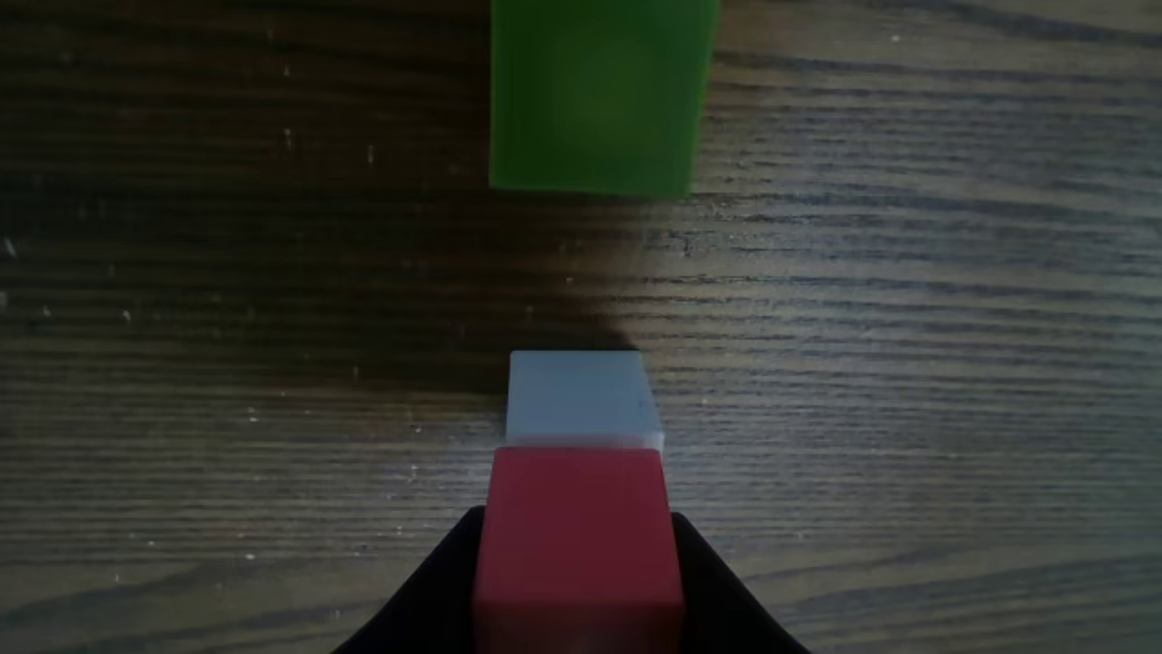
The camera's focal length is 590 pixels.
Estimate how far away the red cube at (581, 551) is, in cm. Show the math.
Real size: about 2.5 cm
Edges: (480, 551), (676, 551)
Size in pixels = 676 - 480 = 196 px
Distance from the camera = focal length * real size / size in pixels = 590 * 2.5 / 196 = 7.5 cm
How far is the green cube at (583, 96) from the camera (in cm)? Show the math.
Real size: about 2.4 cm
Edges: (493, 95), (702, 98)
Size in pixels = sqrt((702 - 493)^2 + (98 - 95)^2) = 209 px
Distance from the camera = focal length * real size / size in pixels = 590 * 2.4 / 209 = 6.8 cm
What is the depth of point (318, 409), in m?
0.120
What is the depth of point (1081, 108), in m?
0.100
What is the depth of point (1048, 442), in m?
0.136
